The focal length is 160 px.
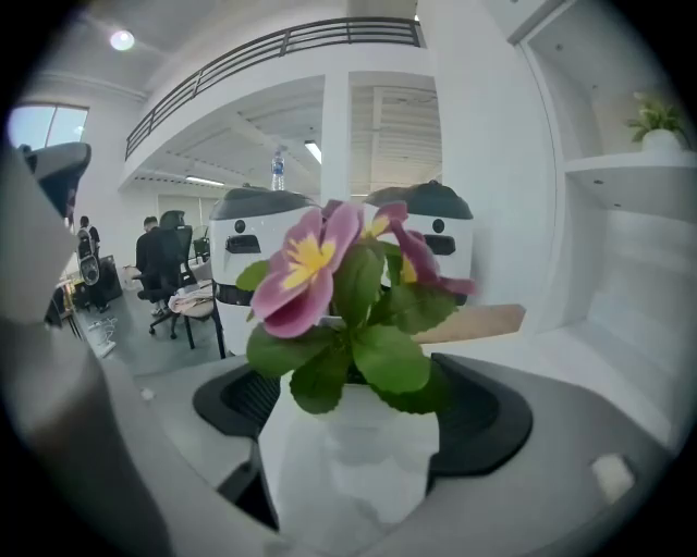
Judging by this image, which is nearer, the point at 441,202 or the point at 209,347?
the point at 441,202

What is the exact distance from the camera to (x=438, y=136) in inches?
78.53

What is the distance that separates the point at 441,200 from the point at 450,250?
19.3 centimetres

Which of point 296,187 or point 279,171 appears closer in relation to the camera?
point 279,171

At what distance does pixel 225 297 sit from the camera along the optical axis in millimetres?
659

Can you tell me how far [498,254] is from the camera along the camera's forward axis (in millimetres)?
555

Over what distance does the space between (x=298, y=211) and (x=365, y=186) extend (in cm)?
425.8

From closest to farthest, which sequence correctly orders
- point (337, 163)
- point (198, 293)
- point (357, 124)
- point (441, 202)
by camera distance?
point (441, 202) → point (198, 293) → point (337, 163) → point (357, 124)

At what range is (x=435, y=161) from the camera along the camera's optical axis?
9.539ft

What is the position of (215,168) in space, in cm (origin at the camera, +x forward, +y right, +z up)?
(281.5, -321.3, 256.9)

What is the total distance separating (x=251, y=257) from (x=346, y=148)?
3.653 ft

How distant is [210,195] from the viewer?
3.89m

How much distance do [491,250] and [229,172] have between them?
5250 millimetres

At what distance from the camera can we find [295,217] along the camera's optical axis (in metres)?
0.63

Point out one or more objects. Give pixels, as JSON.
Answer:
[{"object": "white pot", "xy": [349, 457]}]

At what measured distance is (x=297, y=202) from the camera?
64.6 centimetres

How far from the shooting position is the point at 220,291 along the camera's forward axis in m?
0.66

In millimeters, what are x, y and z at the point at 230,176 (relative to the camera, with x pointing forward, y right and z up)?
(3522, -3310, 2742)
